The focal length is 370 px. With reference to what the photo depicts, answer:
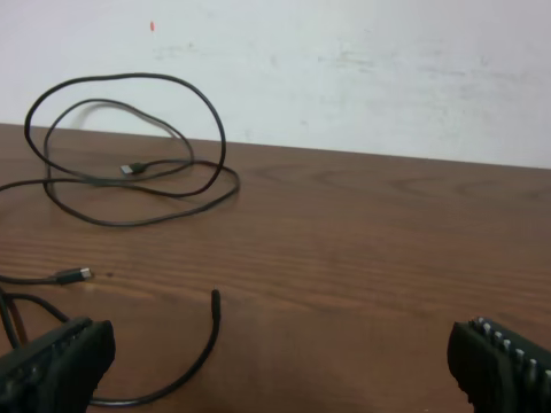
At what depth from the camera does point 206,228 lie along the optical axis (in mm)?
411

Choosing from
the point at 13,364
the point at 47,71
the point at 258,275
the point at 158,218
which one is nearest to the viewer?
the point at 13,364

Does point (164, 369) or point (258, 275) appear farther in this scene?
point (258, 275)

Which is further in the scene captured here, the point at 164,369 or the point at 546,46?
the point at 546,46

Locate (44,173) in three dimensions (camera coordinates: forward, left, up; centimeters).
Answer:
(49.2, 30.3, 4.3)

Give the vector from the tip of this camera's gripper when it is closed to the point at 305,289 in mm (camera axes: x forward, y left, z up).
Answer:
(245, -27, -42)

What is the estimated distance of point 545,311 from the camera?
1.096 ft

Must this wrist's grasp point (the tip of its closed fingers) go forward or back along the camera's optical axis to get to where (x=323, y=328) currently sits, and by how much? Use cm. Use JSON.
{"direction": "forward", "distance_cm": 20.9}

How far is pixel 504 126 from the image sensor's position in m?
0.58

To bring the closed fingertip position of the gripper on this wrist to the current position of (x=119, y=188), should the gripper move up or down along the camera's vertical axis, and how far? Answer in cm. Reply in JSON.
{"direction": "up", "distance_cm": 5.6}

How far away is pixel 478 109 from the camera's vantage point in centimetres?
56.8

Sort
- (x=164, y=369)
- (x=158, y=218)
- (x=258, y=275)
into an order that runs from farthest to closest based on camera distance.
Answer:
1. (x=158, y=218)
2. (x=258, y=275)
3. (x=164, y=369)

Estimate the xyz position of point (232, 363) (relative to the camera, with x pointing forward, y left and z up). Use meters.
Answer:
(0.273, 0.031, -0.115)

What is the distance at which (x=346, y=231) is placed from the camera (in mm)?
423

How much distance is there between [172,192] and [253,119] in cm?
19.4

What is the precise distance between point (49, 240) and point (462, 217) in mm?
472

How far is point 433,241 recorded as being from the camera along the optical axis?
1.364 feet

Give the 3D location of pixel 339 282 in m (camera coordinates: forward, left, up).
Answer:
(0.352, -0.060, -0.072)

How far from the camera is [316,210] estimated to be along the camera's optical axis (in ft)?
1.50

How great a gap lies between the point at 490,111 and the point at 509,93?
0.04 metres

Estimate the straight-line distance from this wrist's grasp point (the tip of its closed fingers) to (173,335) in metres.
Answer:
0.22

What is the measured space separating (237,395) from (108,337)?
187 mm

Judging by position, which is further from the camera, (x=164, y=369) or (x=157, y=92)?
(x=157, y=92)

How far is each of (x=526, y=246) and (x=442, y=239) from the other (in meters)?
0.10

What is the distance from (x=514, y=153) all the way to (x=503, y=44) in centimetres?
17.9

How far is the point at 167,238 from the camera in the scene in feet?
1.29

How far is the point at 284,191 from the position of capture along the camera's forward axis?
0.49m
